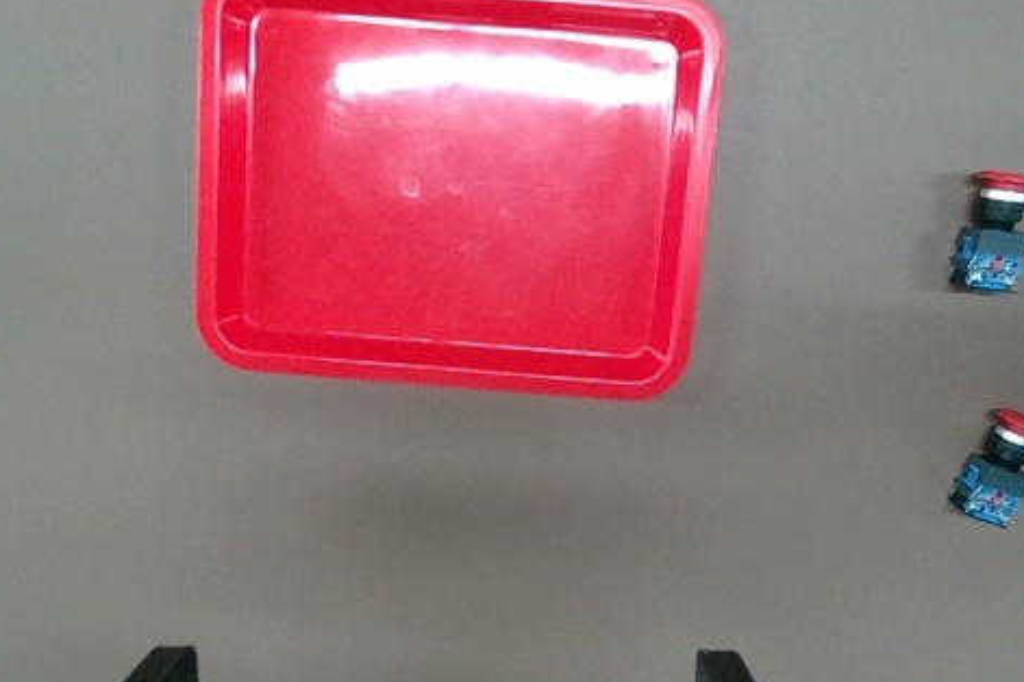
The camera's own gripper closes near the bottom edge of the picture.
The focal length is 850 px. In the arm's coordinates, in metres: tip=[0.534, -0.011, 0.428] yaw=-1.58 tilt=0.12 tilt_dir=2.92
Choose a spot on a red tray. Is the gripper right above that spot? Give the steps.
Red tray: pixel (455, 166)
Where the gripper would land: (503, 312)
Gap right in the image: about -0.030 m
Gap up in the image: about 0.101 m
Image right, in the arm's axes = (cos(yaw), sin(yaw)) = (cos(-1.58), sin(-1.58)) = (-0.009, -1.000)
Image up, in the arm's axes = (-sin(yaw), cos(yaw)) = (1.000, -0.009)
Move = gap right * image right + gap up * image up = -0.030 * (-0.009, -1.000) + 0.101 * (1.000, -0.009) = (0.101, 0.029) m
New position = tip + move = (0.534, -0.011) + (0.101, 0.029) = (0.635, 0.018) m
Length of the move = sqrt(0.101^2 + 0.029^2) = 0.105 m
Lined up (within 0.02 m)? 0.105 >= 0.02, so no
